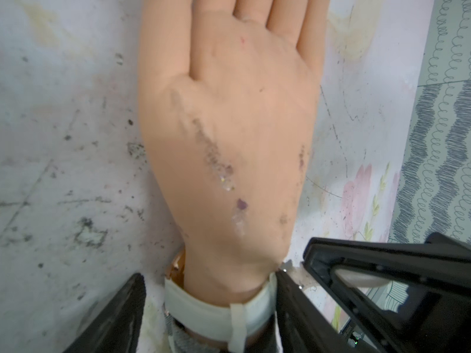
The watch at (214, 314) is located 18 mm from the end effector's fingertips.
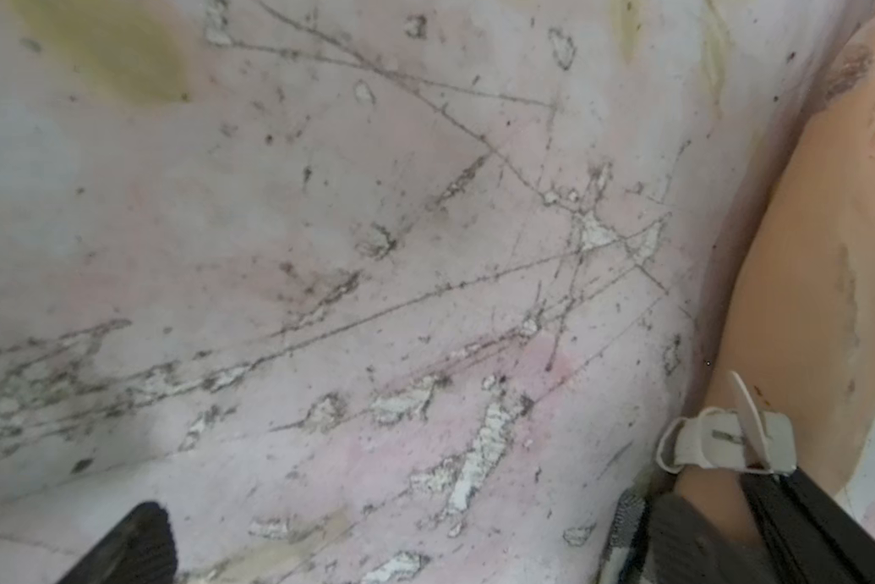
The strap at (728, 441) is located 119 mm from the end effector's fingertips.
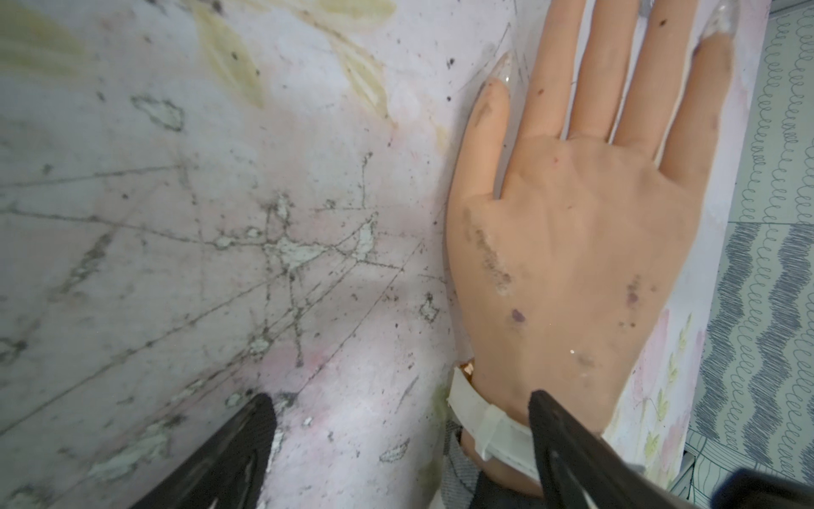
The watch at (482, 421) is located 43 mm from the end effector's fingertips.
